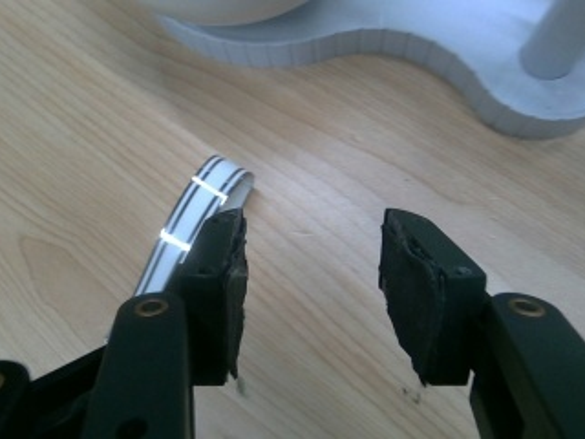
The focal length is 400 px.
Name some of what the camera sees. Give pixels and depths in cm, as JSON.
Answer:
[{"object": "white stand", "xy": [445, 50], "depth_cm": 16.4}]

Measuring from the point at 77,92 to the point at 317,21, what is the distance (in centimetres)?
12.2

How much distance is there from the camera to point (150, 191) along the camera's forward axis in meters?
0.18

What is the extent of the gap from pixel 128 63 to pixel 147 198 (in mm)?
74

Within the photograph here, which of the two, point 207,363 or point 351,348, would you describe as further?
point 351,348

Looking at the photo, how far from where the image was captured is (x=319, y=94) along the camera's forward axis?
18.0cm

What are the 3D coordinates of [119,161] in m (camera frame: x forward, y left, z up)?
(0.182, 0.080, 0.027)

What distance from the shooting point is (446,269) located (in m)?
0.07

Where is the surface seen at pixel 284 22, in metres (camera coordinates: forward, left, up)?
(0.174, 0.004, 0.086)

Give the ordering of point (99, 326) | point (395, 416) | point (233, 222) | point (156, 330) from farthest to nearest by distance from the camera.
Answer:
point (99, 326) > point (395, 416) > point (233, 222) > point (156, 330)

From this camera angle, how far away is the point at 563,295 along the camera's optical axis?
148 mm

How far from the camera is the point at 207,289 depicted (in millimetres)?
72

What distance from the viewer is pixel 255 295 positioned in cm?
16.0

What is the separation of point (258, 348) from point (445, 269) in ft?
0.33

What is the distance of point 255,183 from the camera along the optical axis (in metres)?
0.17

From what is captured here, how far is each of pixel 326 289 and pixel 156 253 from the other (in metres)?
0.07

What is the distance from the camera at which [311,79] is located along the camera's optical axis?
0.598 feet

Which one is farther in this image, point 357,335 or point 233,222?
point 357,335
